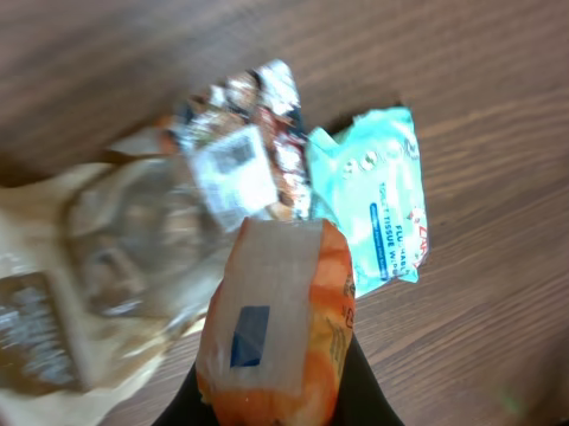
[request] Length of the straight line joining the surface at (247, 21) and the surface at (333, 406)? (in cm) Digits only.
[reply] 19.7
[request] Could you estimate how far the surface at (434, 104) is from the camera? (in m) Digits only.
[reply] 0.256
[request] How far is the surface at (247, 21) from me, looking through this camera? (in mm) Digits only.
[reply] 206
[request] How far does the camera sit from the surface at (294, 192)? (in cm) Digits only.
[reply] 21.7
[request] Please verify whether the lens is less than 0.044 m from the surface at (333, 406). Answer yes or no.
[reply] no
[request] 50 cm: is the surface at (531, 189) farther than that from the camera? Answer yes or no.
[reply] no
